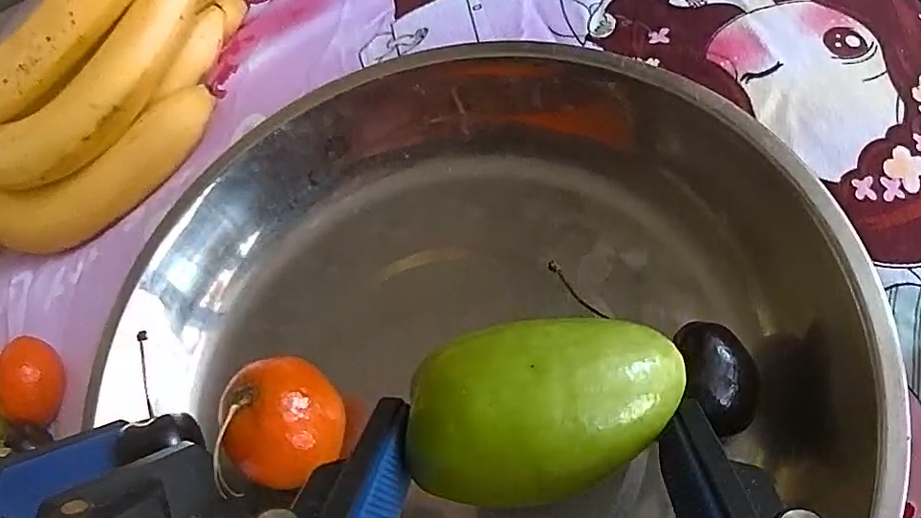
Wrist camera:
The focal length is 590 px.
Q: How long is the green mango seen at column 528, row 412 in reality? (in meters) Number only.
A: 0.052
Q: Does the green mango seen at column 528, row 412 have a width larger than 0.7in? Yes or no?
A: yes
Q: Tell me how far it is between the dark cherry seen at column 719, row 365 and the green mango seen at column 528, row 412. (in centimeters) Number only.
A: 5.7
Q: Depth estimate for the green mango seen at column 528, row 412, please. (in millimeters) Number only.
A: 103
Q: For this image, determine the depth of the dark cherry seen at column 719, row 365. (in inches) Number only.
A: 5.4
